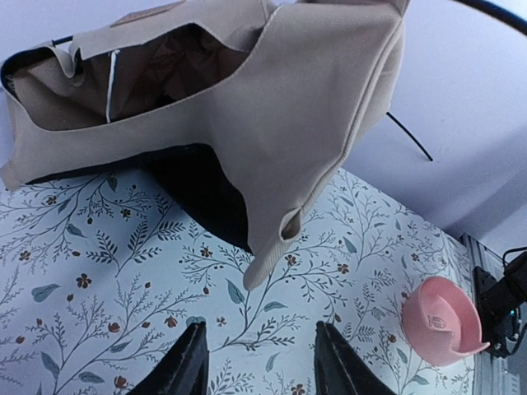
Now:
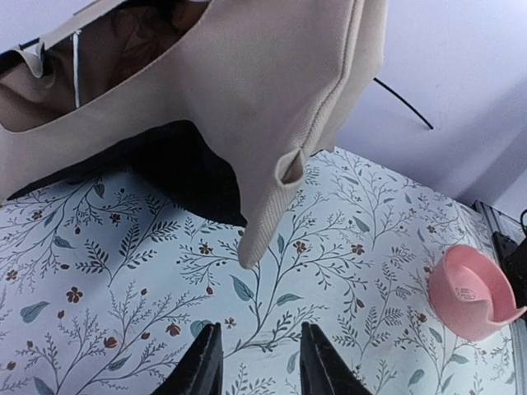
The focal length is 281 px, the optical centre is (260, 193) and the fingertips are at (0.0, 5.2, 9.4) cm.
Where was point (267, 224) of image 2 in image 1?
[268, 264]
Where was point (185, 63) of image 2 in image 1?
[214, 104]
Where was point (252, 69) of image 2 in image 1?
[271, 123]
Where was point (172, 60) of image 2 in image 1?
[203, 100]
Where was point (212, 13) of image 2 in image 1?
[245, 71]
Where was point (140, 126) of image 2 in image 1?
[164, 143]
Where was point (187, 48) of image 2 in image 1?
[218, 94]
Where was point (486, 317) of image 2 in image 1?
[449, 346]
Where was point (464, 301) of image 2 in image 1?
[433, 329]
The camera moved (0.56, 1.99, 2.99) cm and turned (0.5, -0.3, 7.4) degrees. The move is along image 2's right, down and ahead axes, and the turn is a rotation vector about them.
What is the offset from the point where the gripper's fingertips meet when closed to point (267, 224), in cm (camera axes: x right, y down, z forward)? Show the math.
Same point in image 1: (268, 264)
Lens distortion: small
Corrected for the turn = (268, 264) rotated by (-0.5, 0.3, -7.4) degrees = (279, 265)
Disparity in y = 265 − 224 = 41 px
Pixels from centre = 265 − 193 = 72 px
Depth = (focal length × move down − pixels from centre × move ahead) / disparity = (281 × 1.99 − 72 × 2.99) / 41 = (559.19 − 215.28) / 41 = 343.91 / 41 = 8.4 cm
Right of the camera = (x − centre x) × depth / focal length = (267 − 260) × 8.4 / 281 = 0.2 cm
Down from the camera = (y − centre y) × depth / focal length = (224 − 193) × 8.4 / 281 = 0.9 cm
From the fingertips = (right, down, depth) − fingertips = (0.2, 0.9, 8.4) − (0.0, 5.2, 9.4) = (0.2, -4.3, -1.0) cm
Would the fingertips close on that exact spot? no
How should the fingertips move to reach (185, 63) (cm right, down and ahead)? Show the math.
Same point in image 1: (214, 104)
Lens distortion: too large to triangulate
Estimated depth ≈ 13.5 cm
Right of the camera ≈ -4.0 cm
Down from the camera ≈ -6.9 cm
From the fingertips = (right, down, depth) − fingertips = (-4.0, -6.9, 13.5) − (0.0, 5.2, 9.4) = (-4.0, -12.1, 4.1) cm
Would the fingertips close on that exact spot? no
